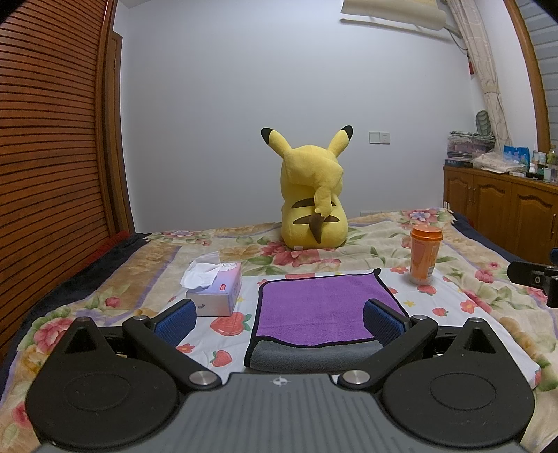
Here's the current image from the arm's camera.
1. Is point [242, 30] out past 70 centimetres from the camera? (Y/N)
Y
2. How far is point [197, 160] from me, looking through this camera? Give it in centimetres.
174.3 centimetres
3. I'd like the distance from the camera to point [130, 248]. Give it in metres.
0.853 metres
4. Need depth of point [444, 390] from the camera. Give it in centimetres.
4.7 centimetres
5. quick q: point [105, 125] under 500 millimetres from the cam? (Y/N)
N
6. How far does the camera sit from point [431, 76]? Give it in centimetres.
152.3 centimetres
